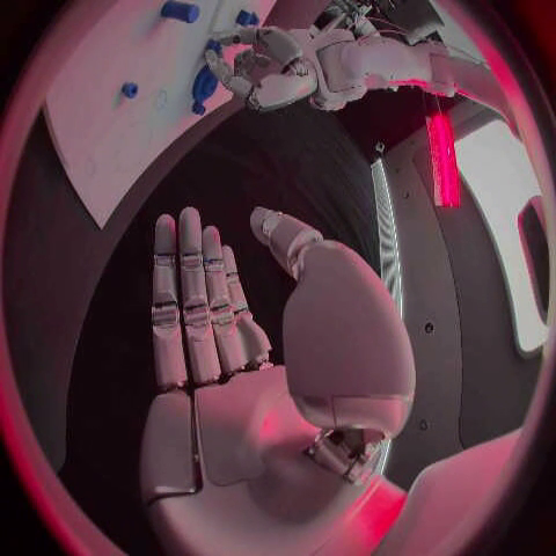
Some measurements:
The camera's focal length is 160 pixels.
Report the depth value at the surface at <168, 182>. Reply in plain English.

Roughly 0.264 m.

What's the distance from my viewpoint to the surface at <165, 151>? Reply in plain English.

Estimated at 0.204 m.

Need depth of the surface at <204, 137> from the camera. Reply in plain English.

Maybe 0.326 m.

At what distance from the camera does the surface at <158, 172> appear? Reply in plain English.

The surface at <158, 172> sits about 0.222 m away.

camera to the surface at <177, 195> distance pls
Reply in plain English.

I'd estimate 0.275 m.

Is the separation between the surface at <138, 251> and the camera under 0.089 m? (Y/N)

N

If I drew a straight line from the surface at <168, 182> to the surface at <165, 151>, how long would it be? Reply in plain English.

Somewhere around 0.069 m.

